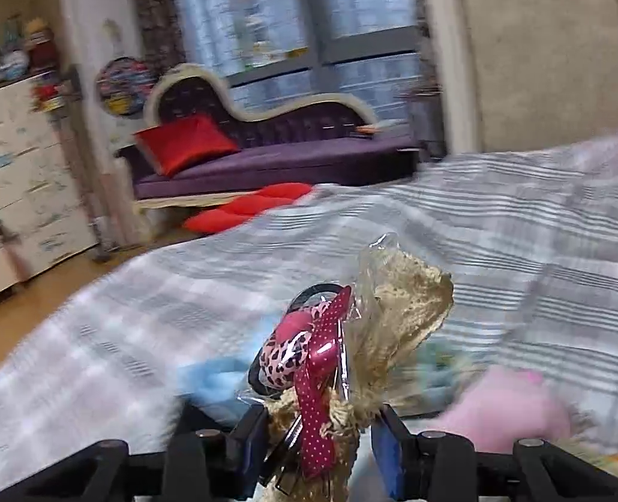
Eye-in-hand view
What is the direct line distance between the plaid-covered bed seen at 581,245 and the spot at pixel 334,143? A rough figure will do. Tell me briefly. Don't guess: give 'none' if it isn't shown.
About 135 centimetres.
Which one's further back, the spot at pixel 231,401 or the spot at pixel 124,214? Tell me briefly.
It would be the spot at pixel 124,214.
